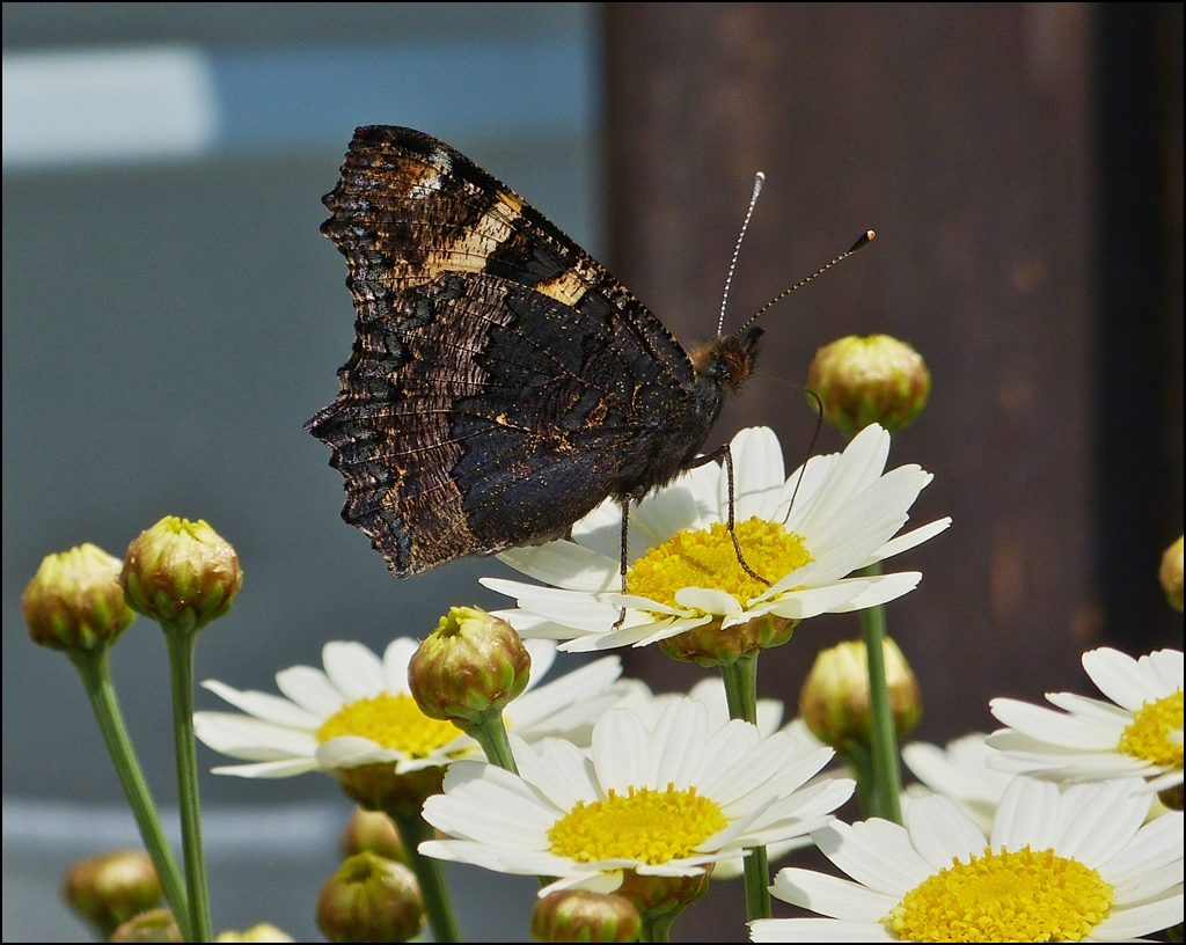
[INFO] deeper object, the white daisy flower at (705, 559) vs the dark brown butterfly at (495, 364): the dark brown butterfly
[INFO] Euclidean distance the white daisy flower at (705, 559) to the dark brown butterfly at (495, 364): 2.8 cm
